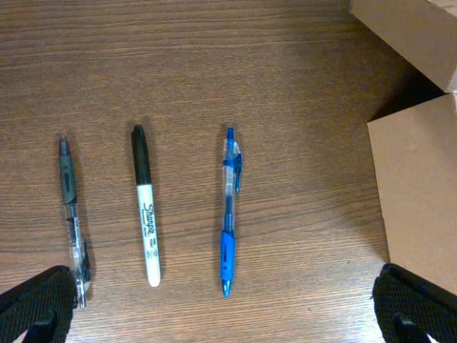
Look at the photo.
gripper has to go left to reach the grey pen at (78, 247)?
Yes
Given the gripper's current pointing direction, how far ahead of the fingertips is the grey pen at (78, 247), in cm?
13.4
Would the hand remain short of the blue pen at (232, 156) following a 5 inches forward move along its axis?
Yes
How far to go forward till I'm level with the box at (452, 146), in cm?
10.2
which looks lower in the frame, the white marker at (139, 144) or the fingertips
The fingertips
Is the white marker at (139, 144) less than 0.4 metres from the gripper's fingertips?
Yes
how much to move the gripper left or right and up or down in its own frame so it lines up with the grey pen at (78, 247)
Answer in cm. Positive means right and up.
(-12.7, -9.9)
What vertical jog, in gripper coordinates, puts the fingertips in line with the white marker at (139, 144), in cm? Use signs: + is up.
-2.1
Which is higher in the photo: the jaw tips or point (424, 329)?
The jaw tips
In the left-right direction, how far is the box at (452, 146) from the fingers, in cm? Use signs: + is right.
13.4
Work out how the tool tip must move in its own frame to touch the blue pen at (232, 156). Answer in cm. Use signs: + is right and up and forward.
(0.3, -3.2, 17.3)
